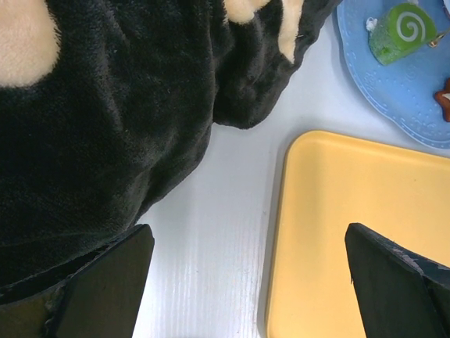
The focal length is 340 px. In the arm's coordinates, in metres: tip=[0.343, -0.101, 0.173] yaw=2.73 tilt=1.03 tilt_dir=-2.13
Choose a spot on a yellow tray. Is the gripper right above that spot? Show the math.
Yellow tray: at (448, 206)
Going straight down, the gripper lands at: (206, 232)
Gap right in the picture ≈ 0.269 m
Gap up in the picture ≈ 0.027 m
Picture right, in the arm's axes = (cos(yaw), sin(yaw)) = (cos(2.73), sin(2.73)) = (-0.916, 0.400)
Picture up, in the arm's axes = (-sin(yaw), cos(yaw)) = (-0.400, -0.916)
Move = gap right × picture right + gap up × picture up = 0.269 × (-0.916, 0.400) + 0.027 × (-0.400, -0.916) = (-0.257, 0.083) m
Target = tip + move = (0.343, -0.101) + (-0.257, 0.083) = (0.086, -0.018) m
Length of the move = √((-0.257)² + 0.083²) = 0.270 m
Lined up (within 0.02 m)? 0.270 ≥ 0.02, so no
